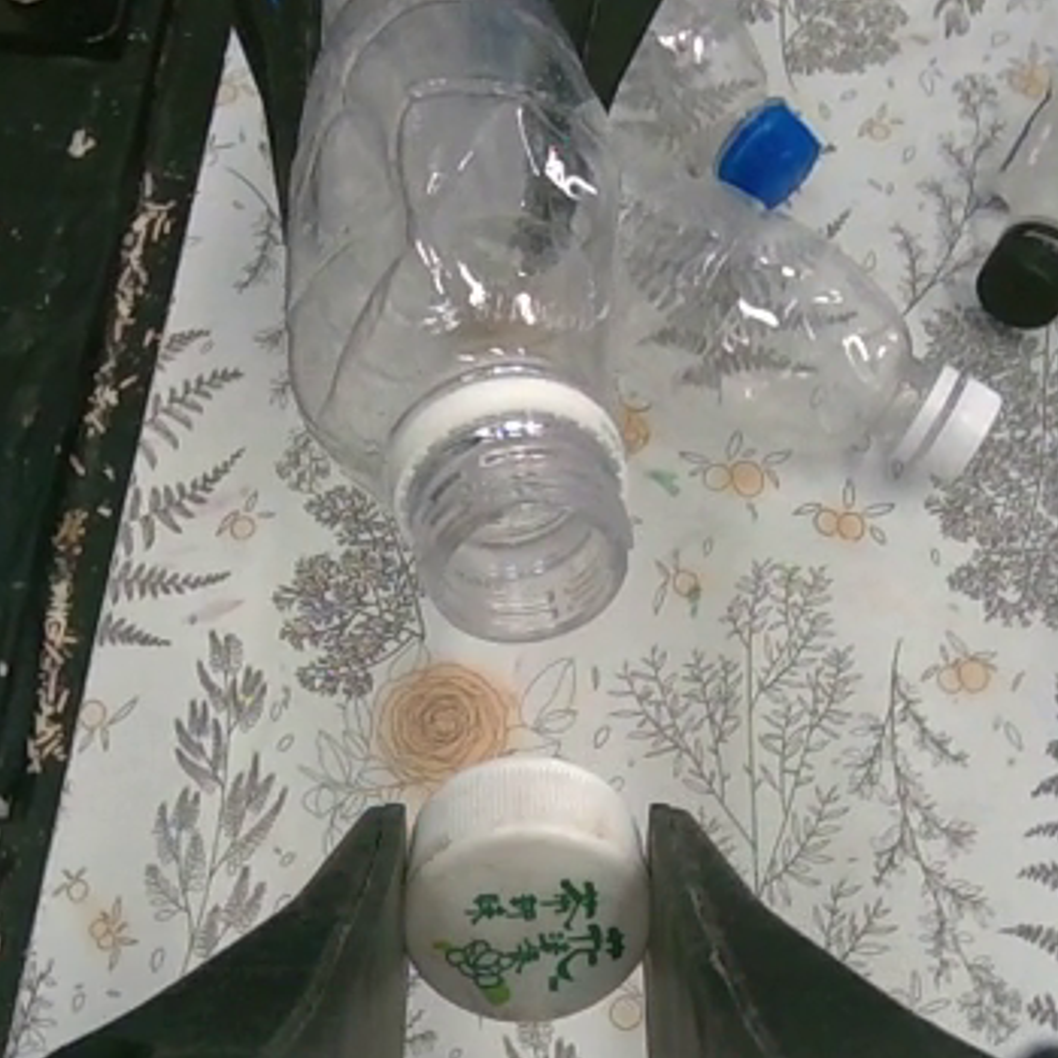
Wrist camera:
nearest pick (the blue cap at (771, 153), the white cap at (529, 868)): the white cap
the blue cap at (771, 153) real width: 3cm
